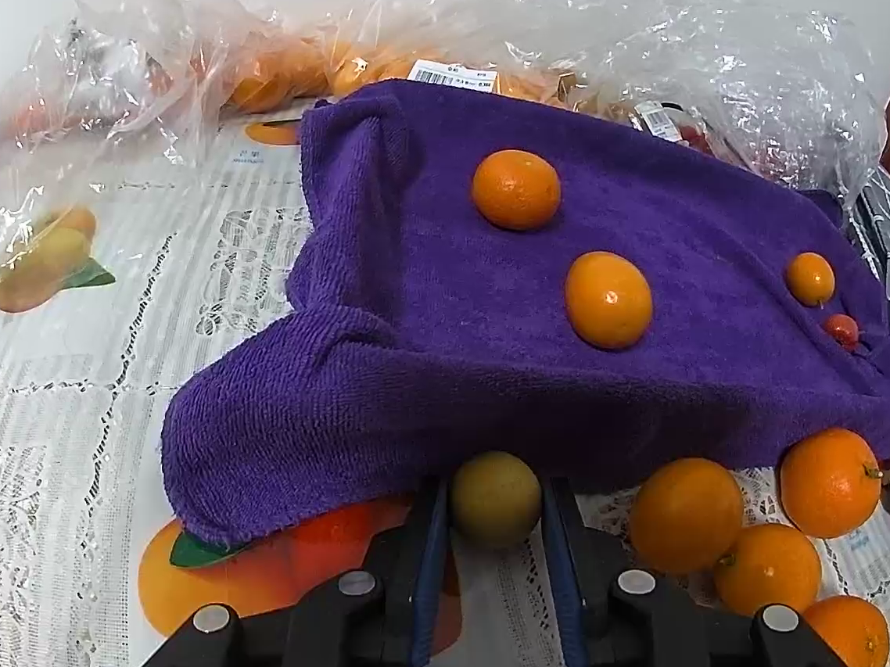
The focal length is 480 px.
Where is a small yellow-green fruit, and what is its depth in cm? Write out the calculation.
Pixel: (494, 491)
Edges: (495, 451), (495, 548)
Size in pixels = 548 - 451 = 97 px
True size ≈ 2.4 cm
Depth = focal length × true size / size in pixels = 480 × 2.4 / 97 = 11.9 cm
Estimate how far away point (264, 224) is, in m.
0.184
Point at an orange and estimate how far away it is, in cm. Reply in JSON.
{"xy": [686, 519], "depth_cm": 11.4}
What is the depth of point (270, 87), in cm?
24.2
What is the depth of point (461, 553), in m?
0.121
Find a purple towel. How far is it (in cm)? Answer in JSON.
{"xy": [334, 396], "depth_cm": 10.2}
